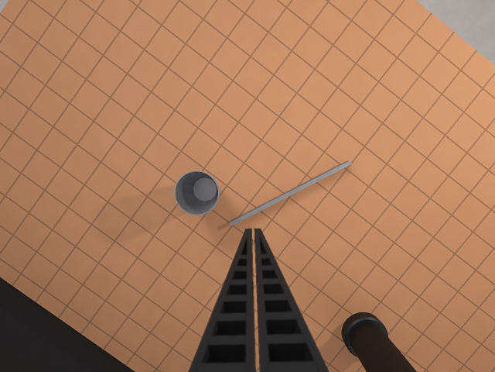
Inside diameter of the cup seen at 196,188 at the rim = 7.2 cm
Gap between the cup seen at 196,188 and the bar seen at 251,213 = 5.4 cm
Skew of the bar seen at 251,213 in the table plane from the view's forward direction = 66°
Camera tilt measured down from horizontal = 86°
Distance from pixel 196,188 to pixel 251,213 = 12.2 cm
